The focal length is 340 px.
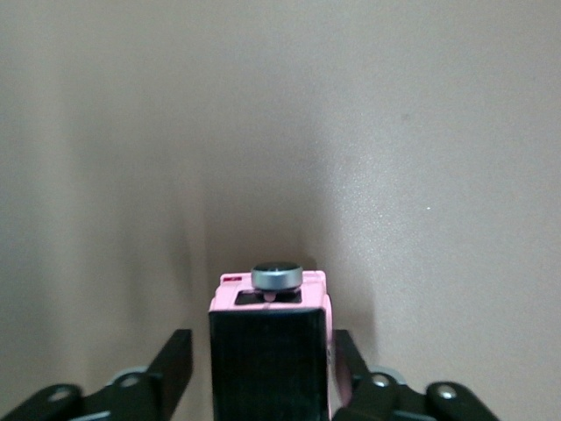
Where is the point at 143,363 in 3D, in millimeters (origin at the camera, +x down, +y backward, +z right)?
(78, -177, -73)

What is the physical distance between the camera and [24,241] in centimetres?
17.8

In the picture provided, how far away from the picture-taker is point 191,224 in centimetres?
17.4

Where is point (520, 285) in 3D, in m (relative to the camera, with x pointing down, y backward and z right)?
(0.035, -0.168, 0.118)

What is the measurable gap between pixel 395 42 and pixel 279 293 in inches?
5.28

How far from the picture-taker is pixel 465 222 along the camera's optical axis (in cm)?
16.8

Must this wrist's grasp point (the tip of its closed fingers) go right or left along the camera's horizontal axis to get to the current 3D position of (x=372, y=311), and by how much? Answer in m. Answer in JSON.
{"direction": "right", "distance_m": 0.055}

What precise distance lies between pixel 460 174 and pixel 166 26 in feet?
0.54

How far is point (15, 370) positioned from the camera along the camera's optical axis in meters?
0.18

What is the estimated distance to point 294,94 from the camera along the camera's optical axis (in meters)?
0.17

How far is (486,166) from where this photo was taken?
0.17m

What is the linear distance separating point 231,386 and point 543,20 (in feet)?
0.72

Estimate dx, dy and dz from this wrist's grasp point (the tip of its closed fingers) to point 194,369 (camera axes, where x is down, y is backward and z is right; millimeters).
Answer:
(18, -11, -36)

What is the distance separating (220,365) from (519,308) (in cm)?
14.8

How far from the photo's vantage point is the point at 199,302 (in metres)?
0.17

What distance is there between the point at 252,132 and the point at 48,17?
12.2 cm

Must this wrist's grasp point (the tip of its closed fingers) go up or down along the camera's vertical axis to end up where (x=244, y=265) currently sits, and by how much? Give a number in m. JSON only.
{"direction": "up", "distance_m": 0.036}

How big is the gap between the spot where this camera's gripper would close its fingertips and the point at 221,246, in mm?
51

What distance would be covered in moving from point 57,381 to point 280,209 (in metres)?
0.15

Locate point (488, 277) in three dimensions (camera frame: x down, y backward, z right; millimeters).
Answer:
(32, -168, 103)

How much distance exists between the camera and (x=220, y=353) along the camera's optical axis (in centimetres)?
12.8

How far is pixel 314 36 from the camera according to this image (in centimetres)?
16.9
